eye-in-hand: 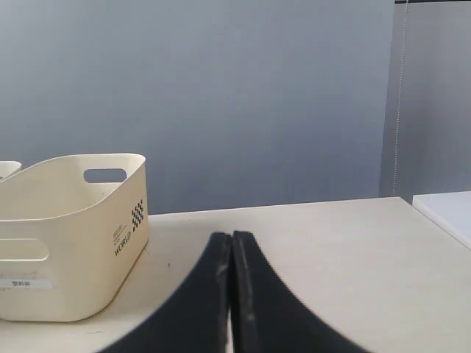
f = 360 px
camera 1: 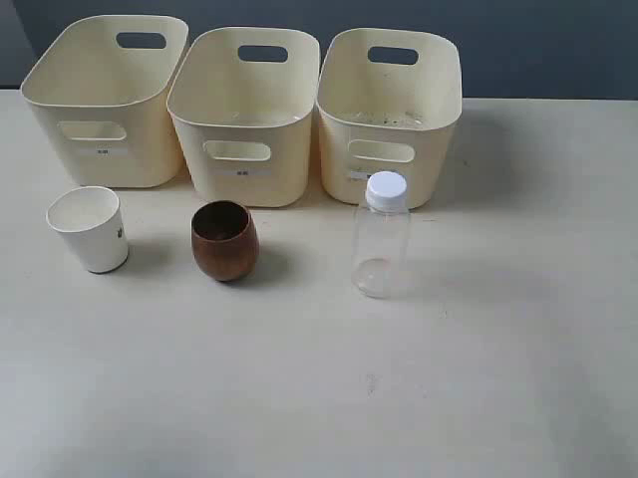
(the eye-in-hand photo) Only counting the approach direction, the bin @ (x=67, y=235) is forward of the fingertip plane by 23.8 cm.
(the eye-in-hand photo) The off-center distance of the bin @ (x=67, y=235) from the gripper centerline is 17.5 cm left.
